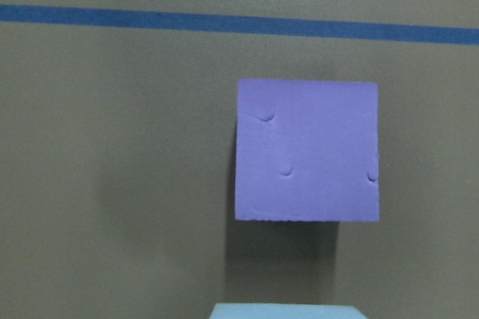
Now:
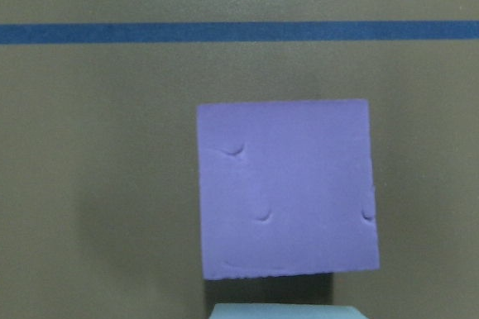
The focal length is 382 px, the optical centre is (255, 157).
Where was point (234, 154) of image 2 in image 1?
[266, 120]
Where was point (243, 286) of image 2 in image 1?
[259, 244]
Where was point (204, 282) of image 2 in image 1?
[226, 239]
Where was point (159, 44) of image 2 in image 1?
[199, 32]
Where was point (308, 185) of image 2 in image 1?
[325, 149]
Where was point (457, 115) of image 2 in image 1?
[453, 109]
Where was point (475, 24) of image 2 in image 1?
[473, 32]
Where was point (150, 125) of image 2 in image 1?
[187, 101]
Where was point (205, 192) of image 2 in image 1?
[241, 150]
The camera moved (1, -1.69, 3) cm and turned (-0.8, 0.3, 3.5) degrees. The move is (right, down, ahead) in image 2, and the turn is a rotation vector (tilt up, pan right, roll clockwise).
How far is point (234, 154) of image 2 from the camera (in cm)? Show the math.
In image 1: (266, 120)
Lens distortion: small
With the camera's turn undone = (266, 120) rotated by (0.8, -0.3, -3.5) degrees = (262, 114)
Disparity in y = 114 − 154 = -40 px
Pixels from centre = 114 − 157 = -43 px
Depth = (focal length × move down − pixels from centre × move ahead) / disparity = (382 × (-1.69) − (-43) × 3) / (-40) = (-645.58 − (-129)) / (-40) = -516.58 / (-40) = 12.9 cm
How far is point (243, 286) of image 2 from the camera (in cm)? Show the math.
In image 1: (259, 244)
Lens distortion: small
With the camera's turn undone = (259, 244) rotated by (0.8, -0.3, -3.5) degrees = (262, 238)
Disparity in y = 238 − 286 = -48 px
Pixels from centre = 238 − 157 = 81 px
Depth = (focal length × move down − pixels from centre × move ahead) / disparity = (382 × (-1.69) − 81 × 3) / (-48) = (-645.58 − 243) / (-48) = -888.58 / (-48) = 18.5 cm
